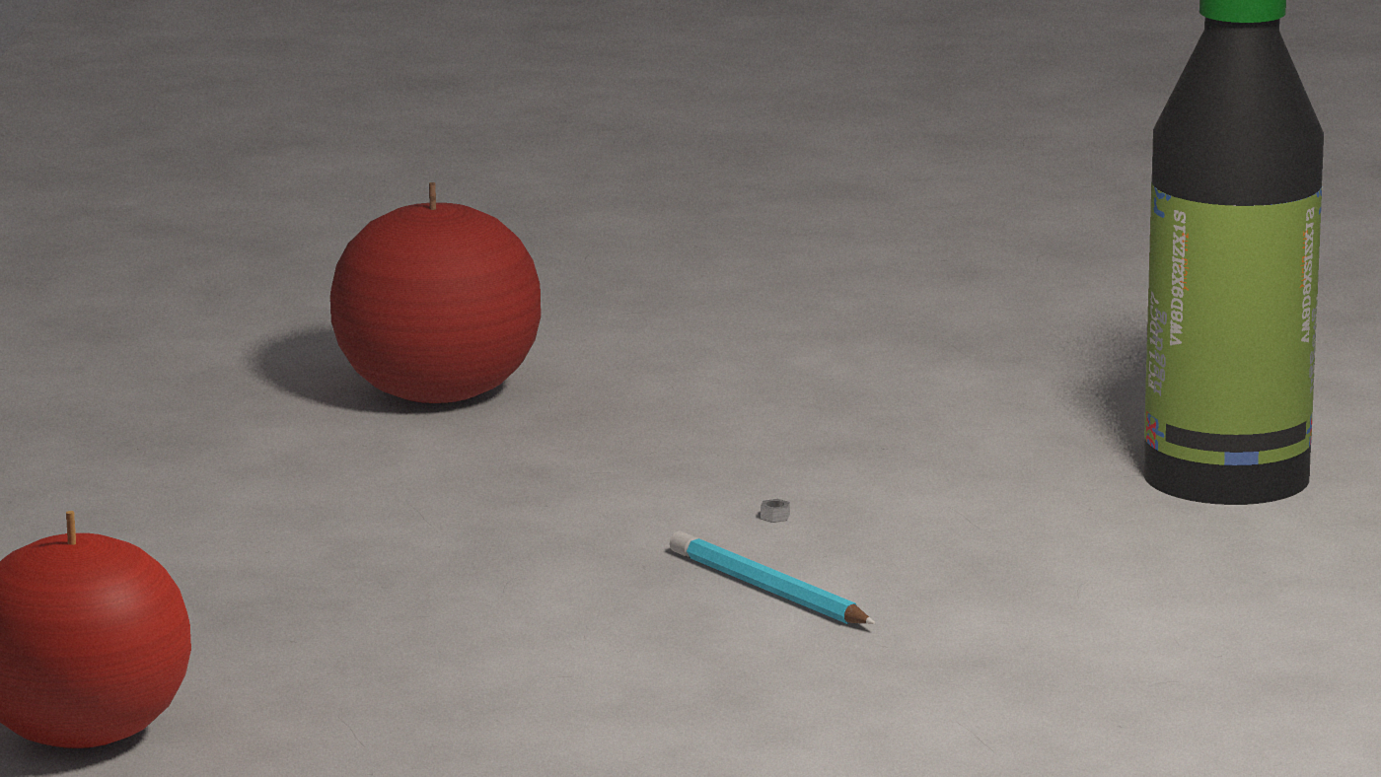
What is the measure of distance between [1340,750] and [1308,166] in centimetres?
25.7

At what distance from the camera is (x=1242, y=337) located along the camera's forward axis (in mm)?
1412

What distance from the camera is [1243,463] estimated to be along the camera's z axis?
1427mm

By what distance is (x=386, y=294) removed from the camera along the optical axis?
150.7 centimetres

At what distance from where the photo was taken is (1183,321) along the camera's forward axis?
141.8 centimetres

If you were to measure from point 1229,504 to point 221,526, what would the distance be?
357 millimetres

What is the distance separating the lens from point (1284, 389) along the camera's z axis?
4.668 feet

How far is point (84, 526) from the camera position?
1423 millimetres

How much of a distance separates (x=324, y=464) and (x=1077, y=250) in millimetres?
401

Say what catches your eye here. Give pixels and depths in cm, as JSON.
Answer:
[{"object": "bottle", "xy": [1233, 267], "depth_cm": 140.4}]

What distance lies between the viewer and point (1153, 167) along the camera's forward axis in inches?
55.93

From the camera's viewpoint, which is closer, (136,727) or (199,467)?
(136,727)

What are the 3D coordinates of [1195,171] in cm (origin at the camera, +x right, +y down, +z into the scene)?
(17.5, -7.5, 139.9)

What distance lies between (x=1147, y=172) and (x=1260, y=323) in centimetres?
44.6

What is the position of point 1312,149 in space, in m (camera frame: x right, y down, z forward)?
(0.216, -0.083, 1.402)

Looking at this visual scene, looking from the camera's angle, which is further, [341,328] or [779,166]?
[779,166]

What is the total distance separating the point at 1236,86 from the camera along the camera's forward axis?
1.39 metres

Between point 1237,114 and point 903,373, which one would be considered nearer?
point 1237,114
